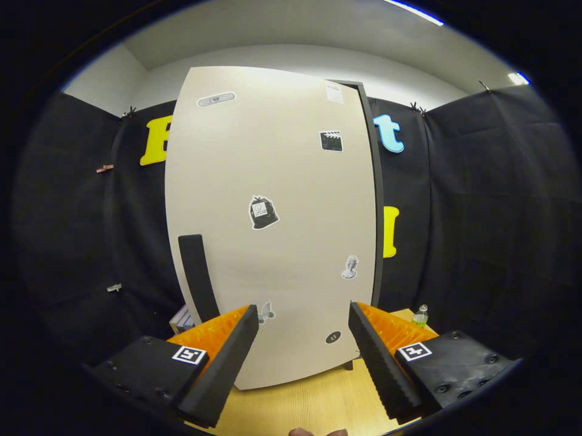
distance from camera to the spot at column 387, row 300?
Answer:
37.2 in
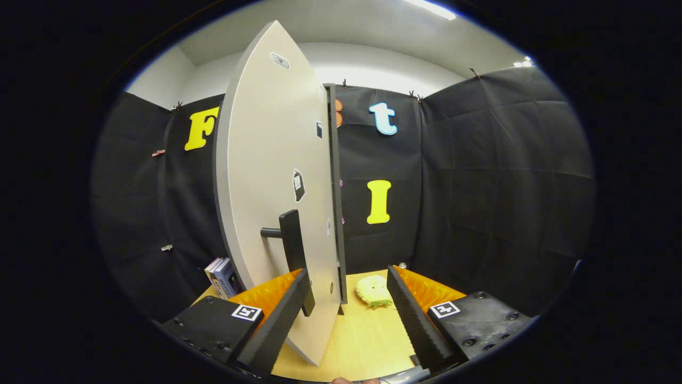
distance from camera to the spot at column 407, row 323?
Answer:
3.0 in
